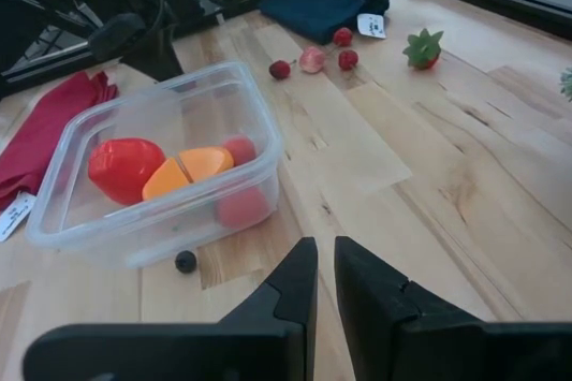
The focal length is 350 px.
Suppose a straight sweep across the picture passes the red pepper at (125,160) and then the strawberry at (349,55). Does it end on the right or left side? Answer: right
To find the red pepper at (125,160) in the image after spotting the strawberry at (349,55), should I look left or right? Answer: left
